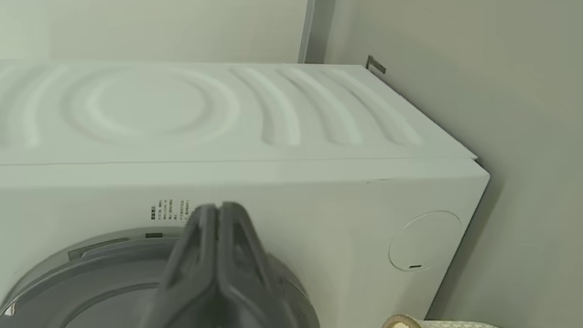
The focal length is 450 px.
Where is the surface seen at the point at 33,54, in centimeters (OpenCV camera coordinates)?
(-62.1, -26.9, 102.1)

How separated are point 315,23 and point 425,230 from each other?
2.361 ft

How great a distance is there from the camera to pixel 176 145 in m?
0.632

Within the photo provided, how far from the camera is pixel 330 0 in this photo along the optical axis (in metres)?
1.227

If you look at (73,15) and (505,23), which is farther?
(73,15)

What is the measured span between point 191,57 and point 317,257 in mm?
701

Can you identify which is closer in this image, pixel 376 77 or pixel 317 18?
pixel 376 77

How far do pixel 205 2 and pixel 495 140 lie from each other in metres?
0.731

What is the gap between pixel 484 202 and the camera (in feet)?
2.328

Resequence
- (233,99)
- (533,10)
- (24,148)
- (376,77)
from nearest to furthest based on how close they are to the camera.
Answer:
1. (24,148)
2. (533,10)
3. (233,99)
4. (376,77)

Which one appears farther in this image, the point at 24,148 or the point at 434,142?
the point at 434,142

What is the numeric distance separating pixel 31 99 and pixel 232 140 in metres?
0.344

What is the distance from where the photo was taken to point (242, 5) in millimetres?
1120

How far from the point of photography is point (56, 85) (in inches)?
29.33

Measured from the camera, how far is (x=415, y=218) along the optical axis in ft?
2.143

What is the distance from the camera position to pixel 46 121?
2.053 ft

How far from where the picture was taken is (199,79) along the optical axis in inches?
32.84

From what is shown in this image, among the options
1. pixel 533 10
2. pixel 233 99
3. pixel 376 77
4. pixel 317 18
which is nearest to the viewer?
pixel 533 10

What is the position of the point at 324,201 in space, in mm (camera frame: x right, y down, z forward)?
(41, 49, 596)

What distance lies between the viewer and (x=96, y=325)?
0.600 meters

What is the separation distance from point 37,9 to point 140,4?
0.238 metres

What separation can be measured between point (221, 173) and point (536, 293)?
1.427 feet

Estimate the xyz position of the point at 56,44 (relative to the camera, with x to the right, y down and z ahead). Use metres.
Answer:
(-0.564, -0.292, 1.028)
